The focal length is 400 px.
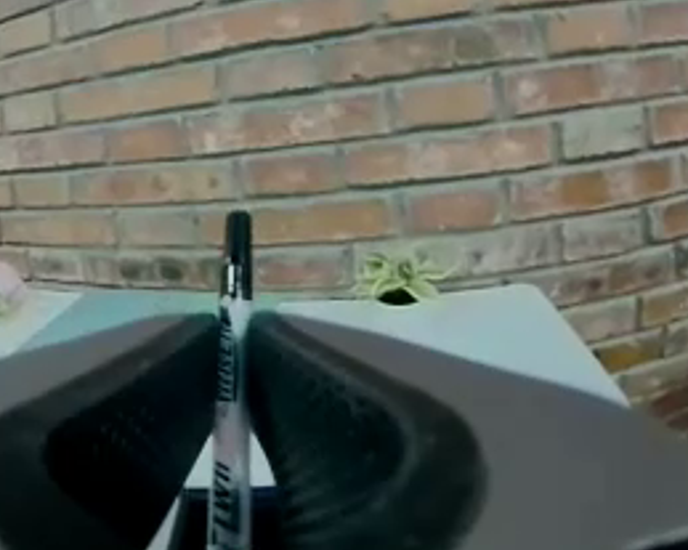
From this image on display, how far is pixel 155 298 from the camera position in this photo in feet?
1.455

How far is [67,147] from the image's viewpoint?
0.436 m

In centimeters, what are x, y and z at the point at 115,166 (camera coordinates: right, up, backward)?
(-29.0, 12.5, -44.8)

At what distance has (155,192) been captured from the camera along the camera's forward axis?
0.460 metres

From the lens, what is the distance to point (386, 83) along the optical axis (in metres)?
0.408

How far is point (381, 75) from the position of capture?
40.0 centimetres

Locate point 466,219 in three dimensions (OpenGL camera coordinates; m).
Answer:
(0.139, 0.058, -0.469)

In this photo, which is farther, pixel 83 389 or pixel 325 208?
pixel 325 208

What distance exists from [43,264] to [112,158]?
22.5 cm

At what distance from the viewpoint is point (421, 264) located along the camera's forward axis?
1.321ft

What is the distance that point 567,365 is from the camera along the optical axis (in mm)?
358

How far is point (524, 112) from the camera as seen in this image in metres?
0.418

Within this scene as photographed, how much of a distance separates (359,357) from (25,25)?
2.004 feet

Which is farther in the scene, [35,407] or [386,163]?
[386,163]

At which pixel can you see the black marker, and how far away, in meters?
[232, 394], 0.122 meters

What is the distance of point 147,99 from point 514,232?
18.24 inches

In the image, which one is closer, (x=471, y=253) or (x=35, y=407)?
(x=35, y=407)

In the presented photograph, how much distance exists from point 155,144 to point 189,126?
5.4 centimetres
